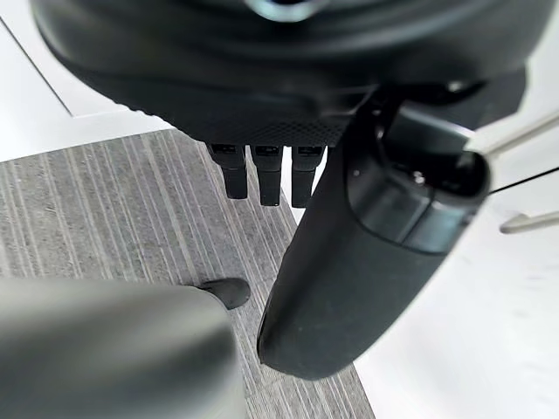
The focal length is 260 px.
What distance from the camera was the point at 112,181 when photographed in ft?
2.04

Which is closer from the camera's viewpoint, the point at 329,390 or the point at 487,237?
the point at 487,237

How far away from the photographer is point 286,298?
7.5 cm

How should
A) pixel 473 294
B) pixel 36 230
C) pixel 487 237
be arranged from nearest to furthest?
1. pixel 487 237
2. pixel 473 294
3. pixel 36 230

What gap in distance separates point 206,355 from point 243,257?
1.828 feet

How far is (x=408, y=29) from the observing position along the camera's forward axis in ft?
0.14

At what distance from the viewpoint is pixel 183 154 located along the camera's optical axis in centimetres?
68.4

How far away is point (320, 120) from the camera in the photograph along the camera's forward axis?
0.06 meters

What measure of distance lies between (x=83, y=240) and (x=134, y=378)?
642 millimetres

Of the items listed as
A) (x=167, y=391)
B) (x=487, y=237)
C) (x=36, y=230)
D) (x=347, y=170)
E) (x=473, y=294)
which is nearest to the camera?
(x=347, y=170)

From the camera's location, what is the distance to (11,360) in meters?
0.05

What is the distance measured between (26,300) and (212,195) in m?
0.64

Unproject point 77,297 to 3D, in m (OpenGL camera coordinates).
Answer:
(-0.058, -0.020, -0.070)

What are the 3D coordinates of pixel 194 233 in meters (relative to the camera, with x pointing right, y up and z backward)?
(-0.237, -0.026, -0.640)

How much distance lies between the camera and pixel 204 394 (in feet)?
0.32

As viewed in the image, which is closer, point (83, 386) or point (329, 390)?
point (83, 386)

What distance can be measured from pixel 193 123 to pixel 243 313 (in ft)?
1.99

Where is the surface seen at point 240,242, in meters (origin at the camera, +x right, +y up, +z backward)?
(-0.128, -0.050, -0.662)

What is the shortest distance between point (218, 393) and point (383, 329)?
0.239ft

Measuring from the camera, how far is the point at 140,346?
0.09 meters

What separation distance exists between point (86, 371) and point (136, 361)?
0.02 meters

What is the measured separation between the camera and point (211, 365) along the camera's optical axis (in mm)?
104

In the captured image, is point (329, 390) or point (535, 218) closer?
point (535, 218)
